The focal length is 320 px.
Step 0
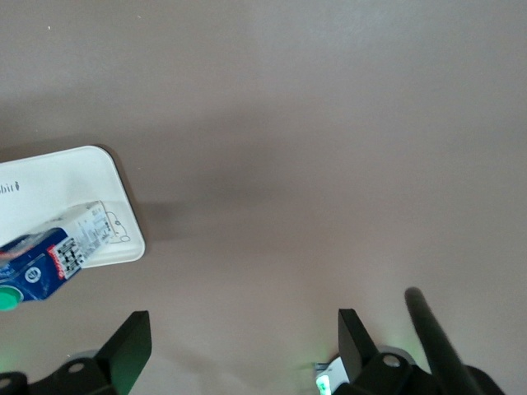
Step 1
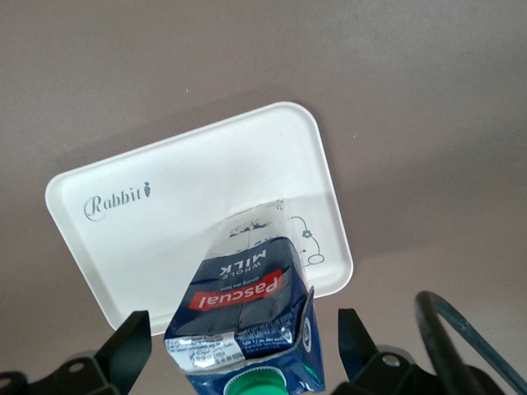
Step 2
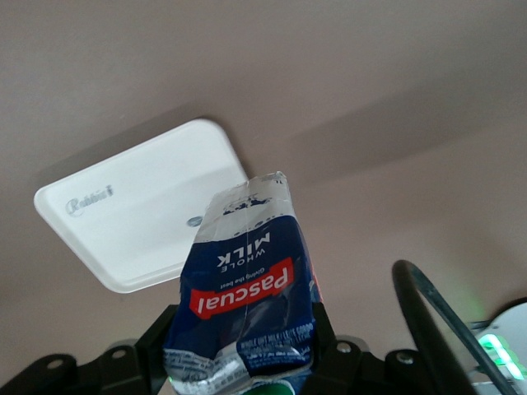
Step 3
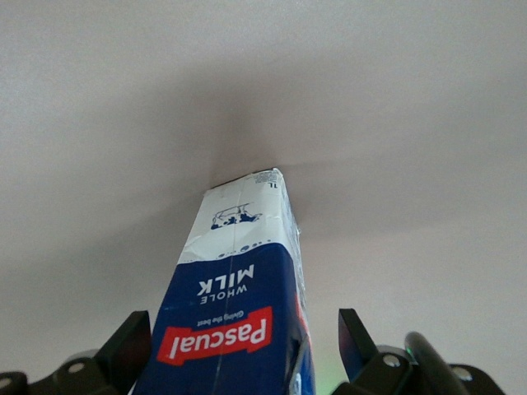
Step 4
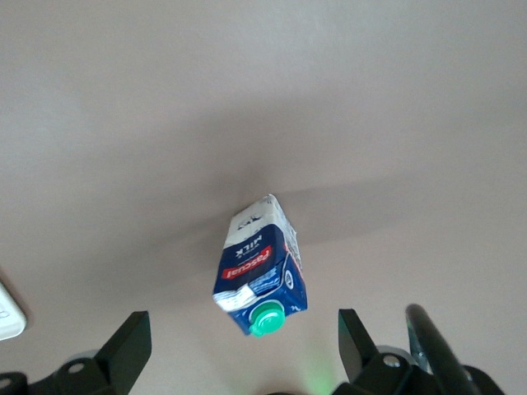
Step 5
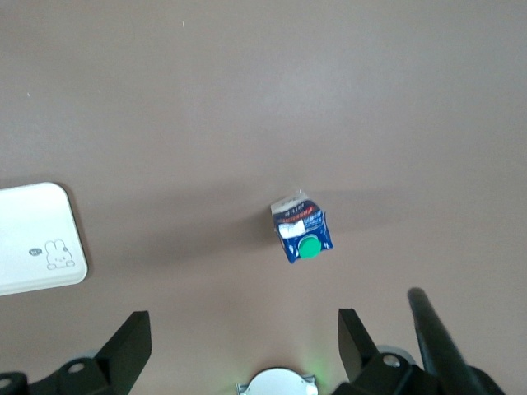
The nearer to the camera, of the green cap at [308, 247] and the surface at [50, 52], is the green cap at [308, 247].
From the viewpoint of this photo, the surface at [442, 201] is sixty-six centimetres away.
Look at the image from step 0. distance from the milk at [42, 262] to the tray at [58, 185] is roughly nineteen centimetres
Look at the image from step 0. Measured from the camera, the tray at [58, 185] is fifty-four centimetres away.
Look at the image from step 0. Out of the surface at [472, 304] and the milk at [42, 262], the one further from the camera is the surface at [472, 304].
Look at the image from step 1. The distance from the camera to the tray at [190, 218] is thirty-five centimetres.
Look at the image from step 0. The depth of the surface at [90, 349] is sixty-nine centimetres.
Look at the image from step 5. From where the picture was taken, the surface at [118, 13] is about fifty-eight centimetres away.
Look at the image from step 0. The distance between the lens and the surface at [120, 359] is twelve centimetres.
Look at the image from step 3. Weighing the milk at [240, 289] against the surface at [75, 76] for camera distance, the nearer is the milk at [240, 289].
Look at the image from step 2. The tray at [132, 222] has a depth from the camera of forty-seven centimetres.
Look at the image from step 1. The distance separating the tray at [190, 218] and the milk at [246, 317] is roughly twenty centimetres.
